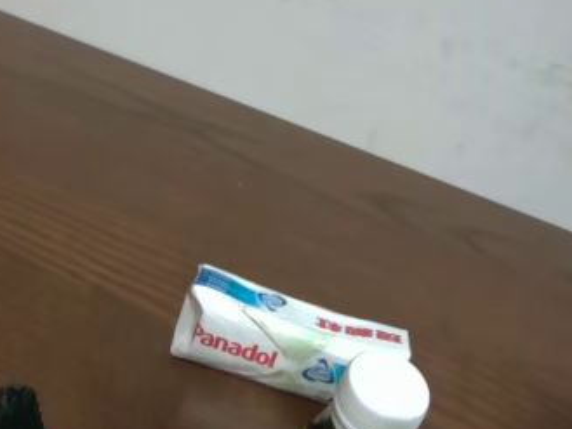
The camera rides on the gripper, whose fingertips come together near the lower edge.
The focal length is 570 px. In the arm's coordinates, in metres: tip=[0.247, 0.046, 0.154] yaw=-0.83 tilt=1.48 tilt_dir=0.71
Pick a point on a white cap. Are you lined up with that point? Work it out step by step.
White cap: pixel (381, 402)
Spot straight below the gripper: below the image
Error right in the image: about 0.047 m
Error up in the image: about 0.060 m
Image right, in the arm's axes = (cos(yaw), sin(yaw)) = (cos(-0.83), sin(-0.83)) = (0.675, -0.738)
Image up, in the arm's axes = (-sin(yaw), cos(yaw)) = (0.738, 0.675)
Move = error right * image right + error up * image up = 0.047 * (0.675, -0.738) + 0.060 * (0.738, 0.675) = (0.076, 0.006) m
Target = tip + move = (0.247, 0.046) + (0.076, 0.006) = (0.323, 0.052) m
Length of the move = sqrt(0.076^2 + 0.006^2) = 0.076 m
Lined up (within 0.02 m)? 0.076 >= 0.02, so no
